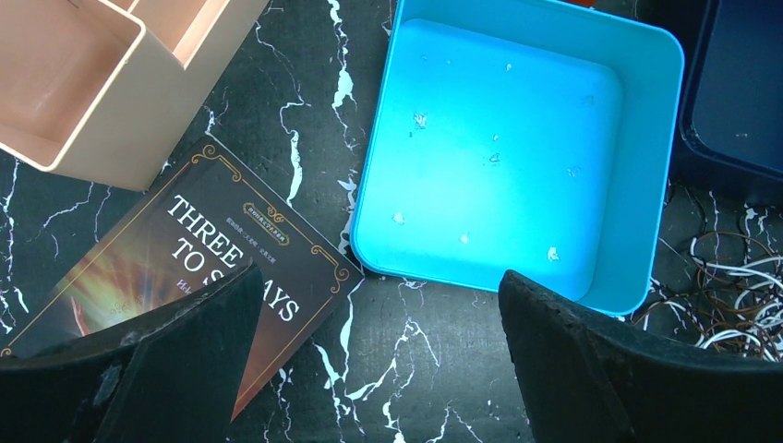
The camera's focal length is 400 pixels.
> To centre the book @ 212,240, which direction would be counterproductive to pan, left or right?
right
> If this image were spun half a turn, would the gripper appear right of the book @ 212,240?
no
